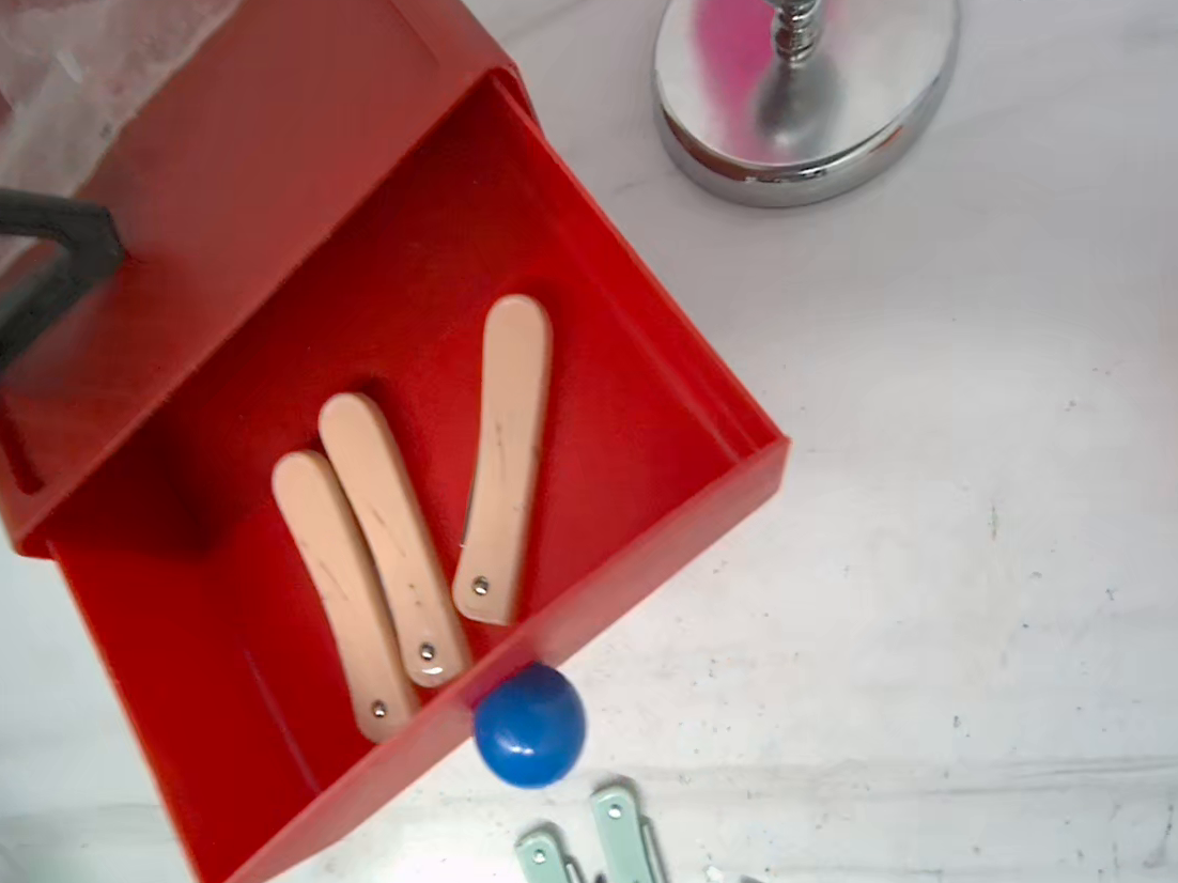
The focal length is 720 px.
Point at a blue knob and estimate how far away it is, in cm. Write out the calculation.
Pixel: (529, 715)
Endpoints: (485, 761), (579, 699)
Size in pixels = √((579 - 485)² + (761 - 699)²) = 113 px
Physical size ≈ 2.8 cm
Distance from the camera = focal length × physical size / size in pixels = 720 × 2.8 / 113 = 17.8 cm
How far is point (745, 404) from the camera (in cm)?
15.9
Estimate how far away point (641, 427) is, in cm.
22.4
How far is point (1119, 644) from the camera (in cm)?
30.9
